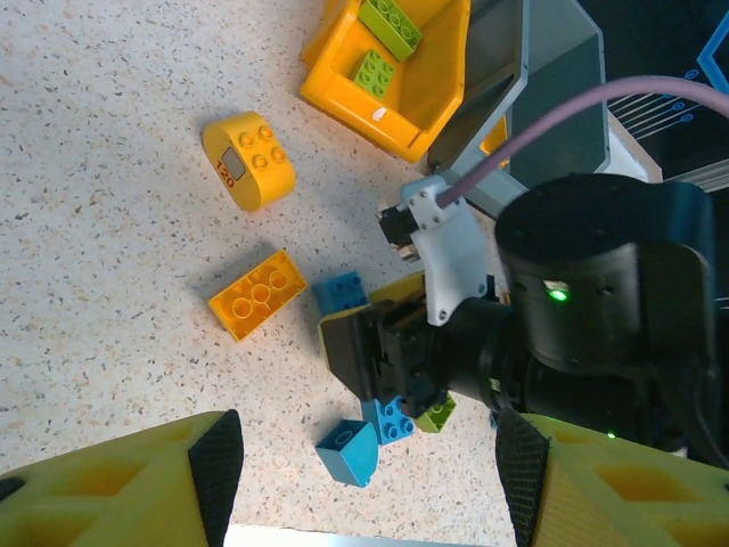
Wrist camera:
<question>What three-part shift, in the hand's frame, reaches the yellow bin at x=439, y=80?
[1] left 5.8 centimetres, down 4.7 centimetres, forward 36.1 centimetres
[2] left 5.8 centimetres, up 4.7 centimetres, forward 36.1 centimetres
[3] right 5.8 centimetres, up 4.7 centimetres, forward 36.1 centimetres
[4] right 5.8 centimetres, down 4.7 centimetres, forward 36.1 centimetres</question>
<answer>3</answer>
